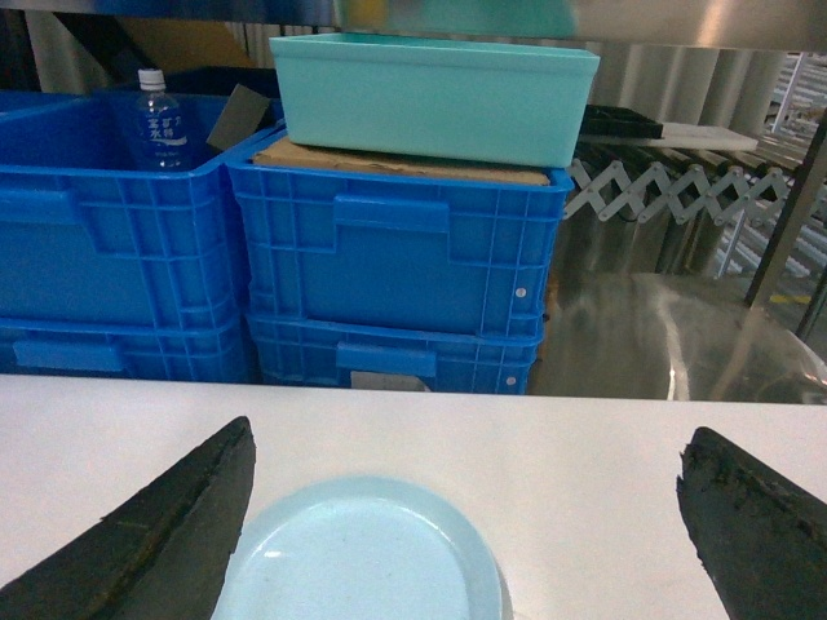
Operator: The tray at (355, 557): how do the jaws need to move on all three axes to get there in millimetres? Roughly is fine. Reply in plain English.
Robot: Approximately 56 millimeters left, 252 millimeters down and 151 millimeters forward.
